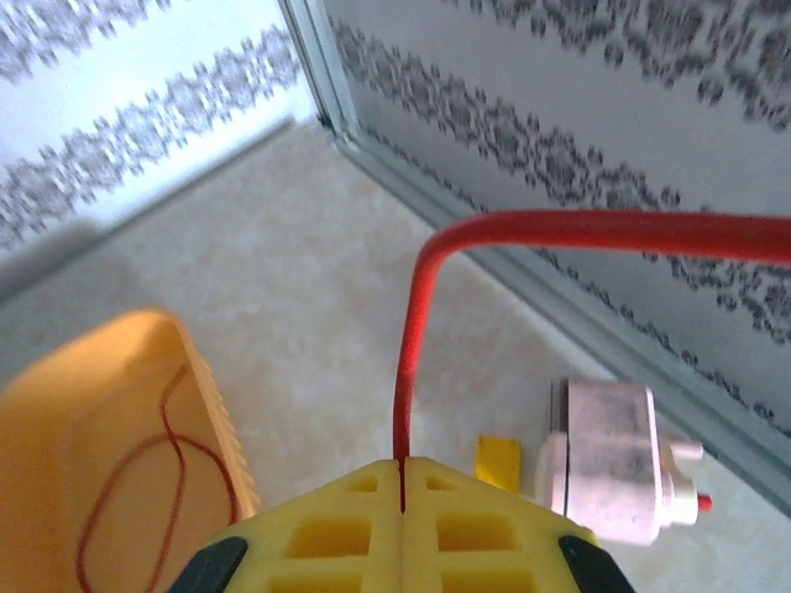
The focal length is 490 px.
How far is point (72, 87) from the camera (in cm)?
47.0
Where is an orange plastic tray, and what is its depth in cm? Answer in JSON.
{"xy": [80, 408], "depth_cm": 41.3}
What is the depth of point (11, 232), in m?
0.513
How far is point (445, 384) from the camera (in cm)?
37.4
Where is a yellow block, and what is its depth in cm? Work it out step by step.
Pixel: (498, 457)
Opposite edges: (476, 462), (520, 466)
Size in pixels = sqrt((520 - 476)^2 + (466 - 462)^2) = 44 px
Real size ≈ 2.9 cm
Depth = focal length * real size / size in pixels = 490 * 2.9 / 44 = 32.3 cm
